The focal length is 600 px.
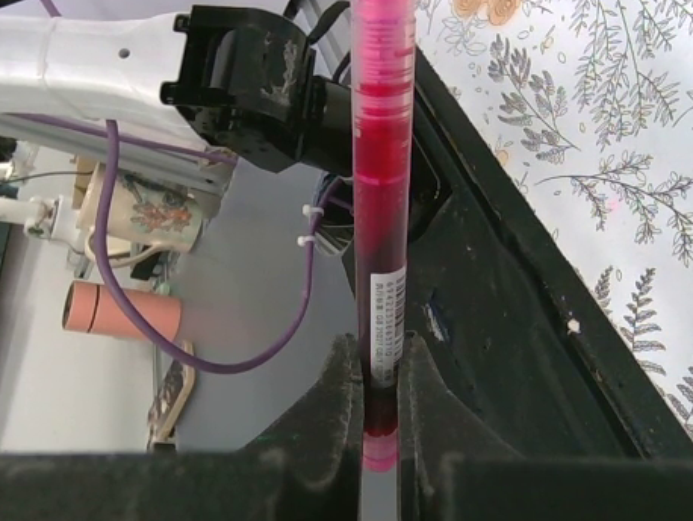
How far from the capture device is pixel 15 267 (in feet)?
8.172

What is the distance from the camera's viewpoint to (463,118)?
1.213 ft

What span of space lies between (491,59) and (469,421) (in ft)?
1.023

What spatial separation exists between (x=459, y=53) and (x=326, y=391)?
0.331 meters

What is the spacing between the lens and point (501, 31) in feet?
1.162

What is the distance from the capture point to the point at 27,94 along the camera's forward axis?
379mm

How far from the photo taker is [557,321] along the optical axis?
0.904 ft

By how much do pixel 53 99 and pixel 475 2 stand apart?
0.273 metres

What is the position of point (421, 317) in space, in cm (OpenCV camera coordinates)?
(4.6, 3.5, 36.1)

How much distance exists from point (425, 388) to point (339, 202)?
0.394m

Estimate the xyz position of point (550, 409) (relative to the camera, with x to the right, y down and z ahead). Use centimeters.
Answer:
(9.4, 6.9, 26.7)

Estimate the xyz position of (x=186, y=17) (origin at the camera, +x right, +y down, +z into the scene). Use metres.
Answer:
(-0.095, -0.145, 0.366)

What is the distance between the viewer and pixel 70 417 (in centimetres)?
221.2

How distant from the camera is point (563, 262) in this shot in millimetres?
279

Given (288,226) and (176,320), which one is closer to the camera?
(288,226)

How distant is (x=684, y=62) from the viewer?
0.244 m

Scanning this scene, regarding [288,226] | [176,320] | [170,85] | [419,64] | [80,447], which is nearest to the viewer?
[170,85]

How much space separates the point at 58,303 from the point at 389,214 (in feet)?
8.677

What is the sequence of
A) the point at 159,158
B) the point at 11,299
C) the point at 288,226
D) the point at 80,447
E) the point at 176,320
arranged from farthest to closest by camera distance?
the point at 11,299 → the point at 80,447 → the point at 176,320 → the point at 159,158 → the point at 288,226

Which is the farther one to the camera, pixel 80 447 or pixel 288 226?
pixel 80 447

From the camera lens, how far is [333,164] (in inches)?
16.49

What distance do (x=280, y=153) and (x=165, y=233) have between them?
1.489ft

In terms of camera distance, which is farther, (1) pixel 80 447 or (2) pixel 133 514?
(1) pixel 80 447
